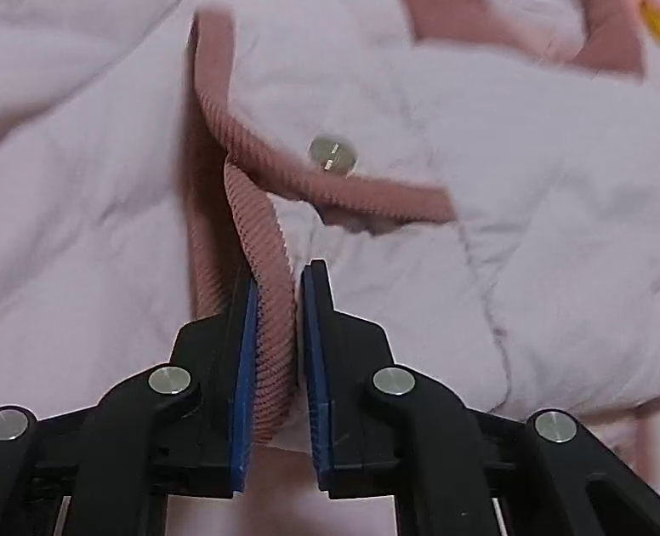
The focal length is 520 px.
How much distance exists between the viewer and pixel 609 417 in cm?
20.0

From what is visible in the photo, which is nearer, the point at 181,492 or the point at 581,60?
the point at 181,492

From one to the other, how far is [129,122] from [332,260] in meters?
0.079

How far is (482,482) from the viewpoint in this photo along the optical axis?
6.4 centimetres

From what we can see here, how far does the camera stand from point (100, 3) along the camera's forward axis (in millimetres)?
166

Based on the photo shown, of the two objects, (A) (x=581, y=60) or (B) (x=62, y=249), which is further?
(A) (x=581, y=60)

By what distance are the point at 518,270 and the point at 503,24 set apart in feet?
0.524

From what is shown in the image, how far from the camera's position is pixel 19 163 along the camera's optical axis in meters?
0.136

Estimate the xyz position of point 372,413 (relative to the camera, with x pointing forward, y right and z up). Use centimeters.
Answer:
(8.0, 0.7, -2.3)

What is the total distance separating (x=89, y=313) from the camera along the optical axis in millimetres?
135

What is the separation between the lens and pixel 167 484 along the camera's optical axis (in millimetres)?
70

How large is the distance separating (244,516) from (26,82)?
15.0 centimetres

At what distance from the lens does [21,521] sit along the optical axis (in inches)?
2.26

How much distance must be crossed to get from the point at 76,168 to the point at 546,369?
162 millimetres

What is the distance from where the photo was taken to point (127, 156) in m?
0.154

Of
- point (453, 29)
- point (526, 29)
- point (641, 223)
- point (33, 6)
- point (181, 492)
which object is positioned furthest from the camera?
point (526, 29)

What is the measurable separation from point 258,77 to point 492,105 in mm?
97

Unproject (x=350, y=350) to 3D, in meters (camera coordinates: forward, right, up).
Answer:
(0.093, 0.004, -0.015)

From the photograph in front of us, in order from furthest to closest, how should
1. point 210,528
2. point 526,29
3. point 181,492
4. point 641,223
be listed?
point 526,29 → point 641,223 → point 210,528 → point 181,492

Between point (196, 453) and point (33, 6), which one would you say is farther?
point (33, 6)

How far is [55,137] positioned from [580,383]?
19.5 centimetres

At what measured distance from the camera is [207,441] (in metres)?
0.073

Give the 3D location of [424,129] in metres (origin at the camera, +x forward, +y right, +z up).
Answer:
(0.182, 0.035, 0.049)
